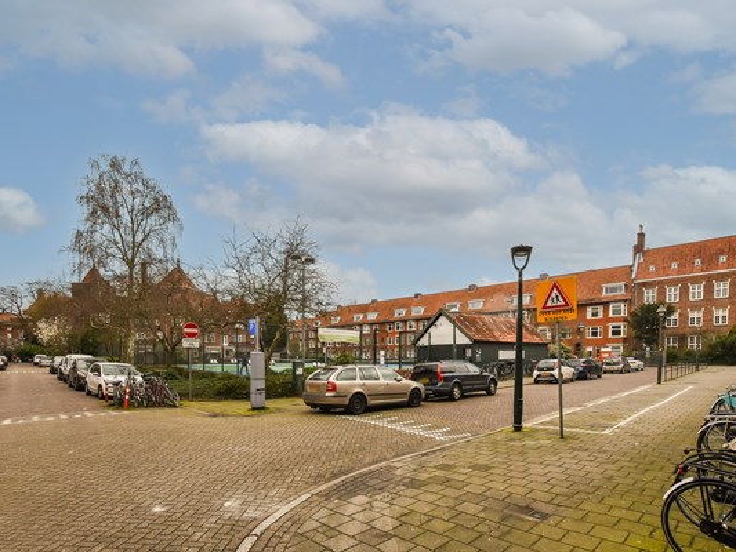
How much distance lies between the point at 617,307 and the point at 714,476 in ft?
236

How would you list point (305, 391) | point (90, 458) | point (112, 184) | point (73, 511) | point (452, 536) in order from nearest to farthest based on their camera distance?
point (452, 536) < point (73, 511) < point (90, 458) < point (305, 391) < point (112, 184)

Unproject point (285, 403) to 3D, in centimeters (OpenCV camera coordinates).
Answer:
(-295, 454, 1787)

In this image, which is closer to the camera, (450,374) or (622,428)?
(622,428)

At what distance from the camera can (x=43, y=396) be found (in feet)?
69.9

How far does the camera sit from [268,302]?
902 inches

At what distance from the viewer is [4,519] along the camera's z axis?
5.61 meters

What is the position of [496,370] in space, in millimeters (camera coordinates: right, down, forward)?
(7458, 5517, 29621)

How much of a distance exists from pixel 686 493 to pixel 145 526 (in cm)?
526

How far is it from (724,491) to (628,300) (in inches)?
2831

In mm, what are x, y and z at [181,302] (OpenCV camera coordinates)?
(-10540, 1532, 28320)

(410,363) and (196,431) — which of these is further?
(410,363)

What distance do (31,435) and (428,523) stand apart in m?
10.1

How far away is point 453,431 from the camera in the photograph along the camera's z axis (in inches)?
455

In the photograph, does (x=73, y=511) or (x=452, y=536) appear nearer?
(x=452, y=536)

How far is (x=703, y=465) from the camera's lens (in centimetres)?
430

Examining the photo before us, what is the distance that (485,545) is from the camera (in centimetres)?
475

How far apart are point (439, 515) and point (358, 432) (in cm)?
599

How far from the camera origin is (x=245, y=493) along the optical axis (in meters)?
6.58

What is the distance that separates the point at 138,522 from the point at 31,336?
89.0 m

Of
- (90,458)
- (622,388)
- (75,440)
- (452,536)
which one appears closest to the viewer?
(452,536)

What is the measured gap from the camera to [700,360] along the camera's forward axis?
56.9 meters

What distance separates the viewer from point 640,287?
6926cm
